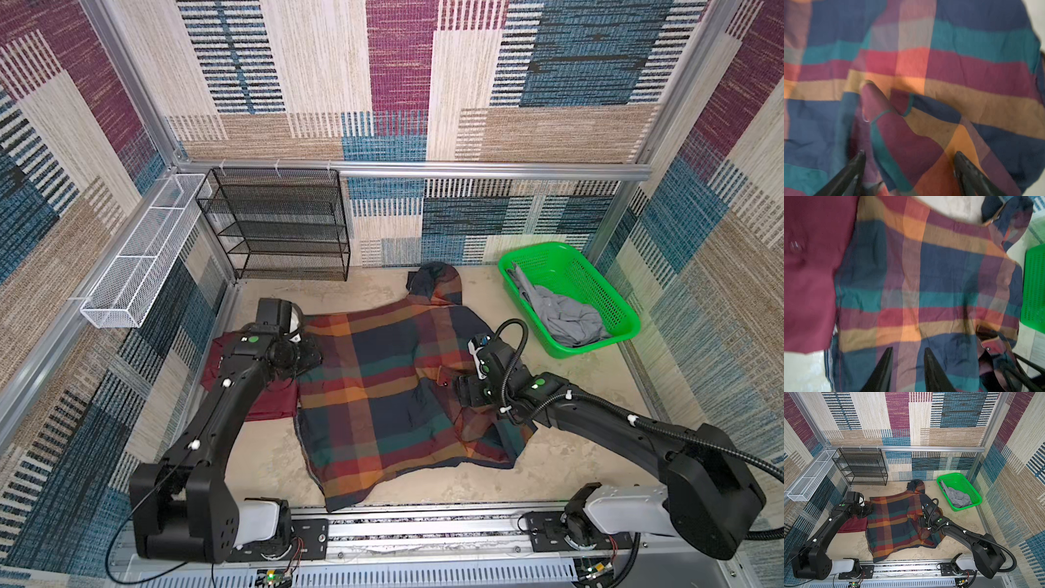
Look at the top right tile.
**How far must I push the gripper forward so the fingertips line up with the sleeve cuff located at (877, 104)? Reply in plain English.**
The sleeve cuff located at (877, 104) lies ahead of the gripper tips, along the gripper axis, by 2.6 centimeters.

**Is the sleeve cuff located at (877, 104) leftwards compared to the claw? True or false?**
True

